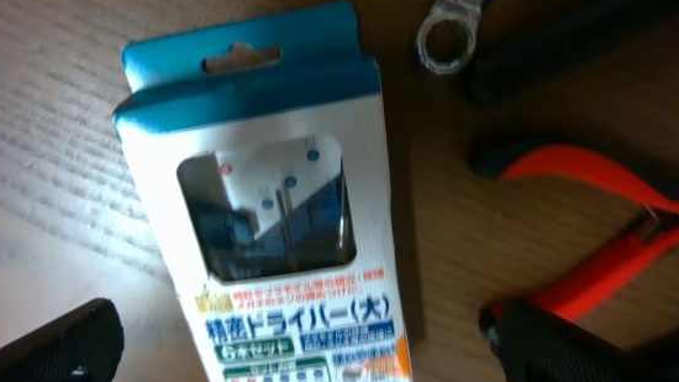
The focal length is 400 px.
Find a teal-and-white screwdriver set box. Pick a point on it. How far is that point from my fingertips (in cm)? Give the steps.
Where the fingertips would meet: at (300, 331), depth ~ 9.5 cm
Teal-and-white screwdriver set box: at (253, 141), depth ~ 11.5 cm
Ahead = object depth - fingertip depth = 11.5 - 9.5 = 2.0 cm
Right of the fingertips ~ -1.3 cm
Down from the fingertips ~ -4.7 cm
Straight-line distance = sqrt(ahead**2 + right**2 + down**2) = sqrt(2.0**2 + (-1.3)**2 + (-4.7)**2) = 5.3 cm
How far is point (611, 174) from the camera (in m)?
0.135
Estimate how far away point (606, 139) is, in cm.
14.1
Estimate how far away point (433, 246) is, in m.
0.155
